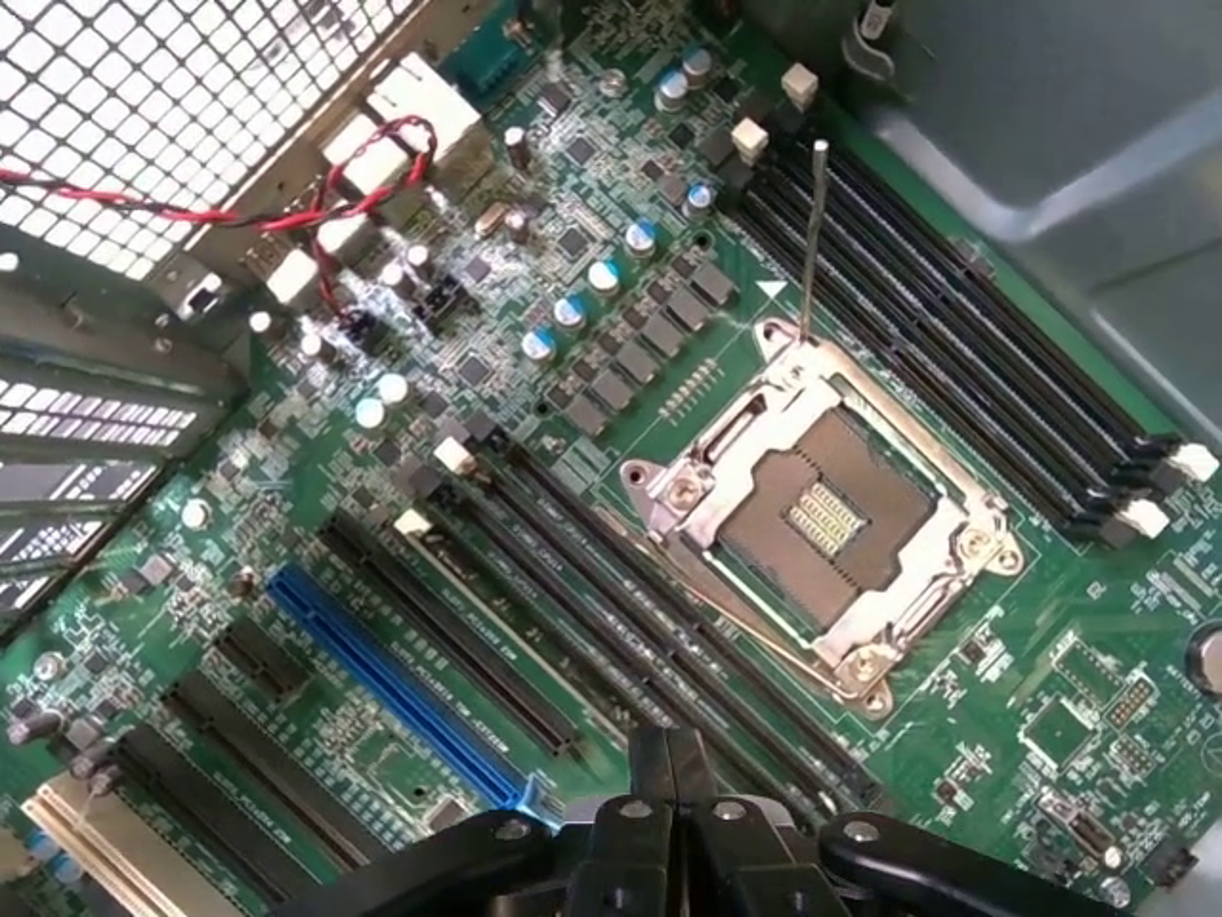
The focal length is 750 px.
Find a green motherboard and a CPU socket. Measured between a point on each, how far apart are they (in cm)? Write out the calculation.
Green motherboard: pixel (1045, 692), depth ~ 21.6 cm
CPU socket: pixel (816, 514), depth ~ 21.5 cm
Difference across the image ~ 8.5 cm
Depth difference = 21.6 - 21.5 = 0.1 cm
Distance = sqrt(difference across the image**2 + depth difference**2) = sqrt(8.5**2 + 0.1**2) = 8.5 cm
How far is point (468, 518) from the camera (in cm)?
21.0
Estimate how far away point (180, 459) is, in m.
0.212
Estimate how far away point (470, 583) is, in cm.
21.2
